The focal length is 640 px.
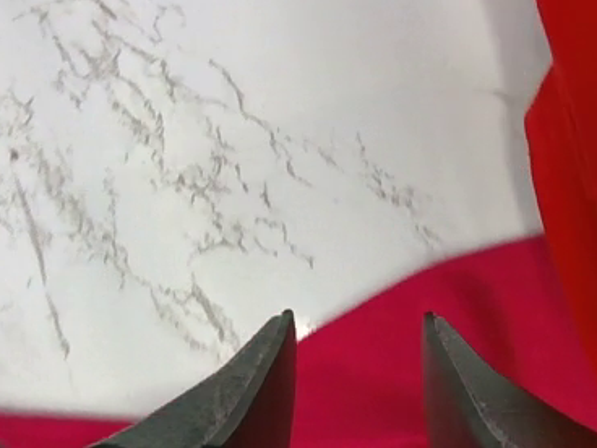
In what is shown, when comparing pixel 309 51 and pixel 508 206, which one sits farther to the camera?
pixel 309 51

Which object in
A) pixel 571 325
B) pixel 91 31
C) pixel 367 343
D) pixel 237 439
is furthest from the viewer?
pixel 91 31

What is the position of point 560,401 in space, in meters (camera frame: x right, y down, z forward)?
(0.102, 0.069, 0.236)

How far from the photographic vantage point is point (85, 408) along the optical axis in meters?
0.304

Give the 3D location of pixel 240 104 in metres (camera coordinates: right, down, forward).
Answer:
(-0.024, -0.051, 0.277)

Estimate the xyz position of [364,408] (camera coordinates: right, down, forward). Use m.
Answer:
(0.027, 0.075, 0.255)

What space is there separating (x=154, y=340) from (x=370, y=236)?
110 mm

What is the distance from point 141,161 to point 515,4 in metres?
0.171

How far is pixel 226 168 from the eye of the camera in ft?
0.917

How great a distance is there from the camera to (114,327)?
29.8 centimetres

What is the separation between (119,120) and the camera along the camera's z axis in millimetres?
295

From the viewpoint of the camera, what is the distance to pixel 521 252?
9.40 inches

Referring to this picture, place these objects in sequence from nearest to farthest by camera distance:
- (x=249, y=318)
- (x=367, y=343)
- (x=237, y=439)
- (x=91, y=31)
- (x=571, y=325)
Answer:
(x=237, y=439), (x=571, y=325), (x=367, y=343), (x=249, y=318), (x=91, y=31)

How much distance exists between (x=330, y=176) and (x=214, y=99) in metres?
0.061

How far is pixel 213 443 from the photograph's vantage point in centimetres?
8.0

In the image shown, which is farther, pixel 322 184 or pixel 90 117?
pixel 90 117

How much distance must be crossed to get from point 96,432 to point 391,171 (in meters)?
0.179

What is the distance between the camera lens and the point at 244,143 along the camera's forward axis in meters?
0.277

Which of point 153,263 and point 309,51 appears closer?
point 309,51

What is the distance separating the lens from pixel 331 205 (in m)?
0.265

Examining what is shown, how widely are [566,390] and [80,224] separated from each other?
0.224 meters

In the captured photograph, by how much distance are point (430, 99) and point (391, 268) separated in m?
0.070

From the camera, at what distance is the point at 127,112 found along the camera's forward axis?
0.294 metres
